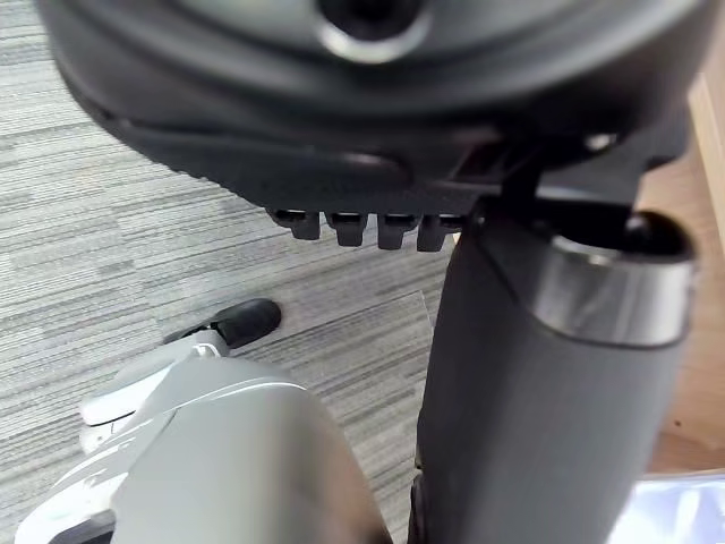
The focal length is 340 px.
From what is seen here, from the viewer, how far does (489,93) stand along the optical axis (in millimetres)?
38

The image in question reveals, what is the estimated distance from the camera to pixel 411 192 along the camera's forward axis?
0.210 ft

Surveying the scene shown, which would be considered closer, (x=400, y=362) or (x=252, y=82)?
(x=252, y=82)

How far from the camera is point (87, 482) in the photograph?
0.107 meters

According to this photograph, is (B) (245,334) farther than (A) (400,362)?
No

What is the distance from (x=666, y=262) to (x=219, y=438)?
12.0cm

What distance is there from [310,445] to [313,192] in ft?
0.281

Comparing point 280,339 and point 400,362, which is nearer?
point 280,339

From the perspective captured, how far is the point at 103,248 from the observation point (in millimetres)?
506

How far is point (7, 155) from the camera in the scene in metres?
0.462

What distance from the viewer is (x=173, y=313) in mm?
539

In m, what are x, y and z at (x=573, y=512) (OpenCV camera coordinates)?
(0.028, 0.032, 0.048)

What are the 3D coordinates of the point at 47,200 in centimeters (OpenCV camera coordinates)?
(-47.5, -12.9, 48.0)

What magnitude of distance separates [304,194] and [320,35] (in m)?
0.037

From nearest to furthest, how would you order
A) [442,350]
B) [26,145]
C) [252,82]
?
[252,82]
[442,350]
[26,145]

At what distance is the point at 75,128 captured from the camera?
1.611ft

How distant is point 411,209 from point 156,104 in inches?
1.98

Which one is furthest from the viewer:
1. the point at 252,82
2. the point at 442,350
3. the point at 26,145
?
the point at 26,145

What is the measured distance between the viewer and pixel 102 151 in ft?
1.652

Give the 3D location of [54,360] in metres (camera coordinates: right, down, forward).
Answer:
(-0.468, 0.104, 0.487)

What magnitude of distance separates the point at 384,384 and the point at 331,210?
1.977 feet

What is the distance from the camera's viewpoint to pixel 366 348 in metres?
0.641

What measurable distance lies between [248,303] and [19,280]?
307 millimetres
